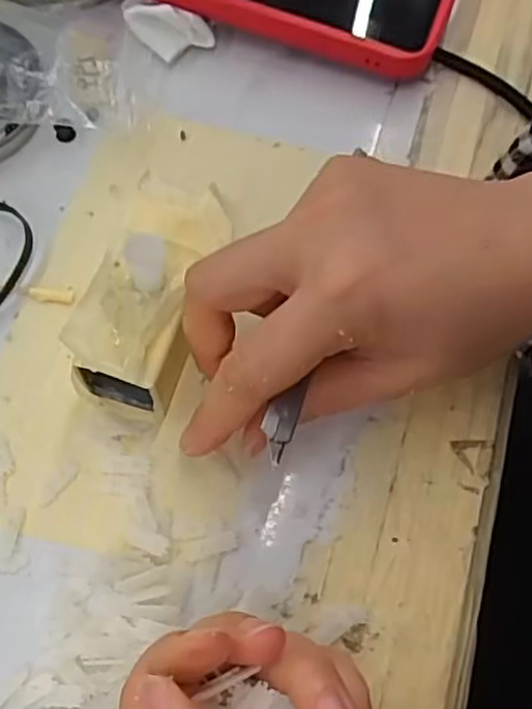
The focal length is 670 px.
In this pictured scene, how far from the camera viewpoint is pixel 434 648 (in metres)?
0.221

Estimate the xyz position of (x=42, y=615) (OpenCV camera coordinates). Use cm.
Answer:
(-7.8, 9.1, 21.8)

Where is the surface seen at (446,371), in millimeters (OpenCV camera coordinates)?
(58, 7, 224)

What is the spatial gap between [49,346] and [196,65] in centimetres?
15.2

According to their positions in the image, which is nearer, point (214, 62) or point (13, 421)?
point (13, 421)

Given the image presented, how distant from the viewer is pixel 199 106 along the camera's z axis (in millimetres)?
326

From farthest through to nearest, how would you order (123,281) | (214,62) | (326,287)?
1. (214,62)
2. (123,281)
3. (326,287)

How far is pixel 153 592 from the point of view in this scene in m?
0.220

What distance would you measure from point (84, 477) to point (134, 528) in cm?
2.8

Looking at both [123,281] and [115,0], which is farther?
[115,0]

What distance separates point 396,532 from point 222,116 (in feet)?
0.658

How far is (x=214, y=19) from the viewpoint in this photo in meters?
0.331

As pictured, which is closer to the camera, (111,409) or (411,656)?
(411,656)

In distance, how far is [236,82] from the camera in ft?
1.094

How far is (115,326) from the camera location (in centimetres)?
23.7

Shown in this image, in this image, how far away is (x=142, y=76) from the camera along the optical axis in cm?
32.4

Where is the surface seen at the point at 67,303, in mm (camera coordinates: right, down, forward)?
(-81, -18, 276)

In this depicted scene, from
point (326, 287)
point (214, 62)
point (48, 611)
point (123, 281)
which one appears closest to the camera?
point (326, 287)

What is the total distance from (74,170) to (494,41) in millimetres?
198

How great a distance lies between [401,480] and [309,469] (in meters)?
0.034

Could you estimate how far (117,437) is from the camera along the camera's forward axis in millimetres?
249

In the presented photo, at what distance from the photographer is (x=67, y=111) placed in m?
0.301

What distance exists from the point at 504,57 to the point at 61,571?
0.297 metres
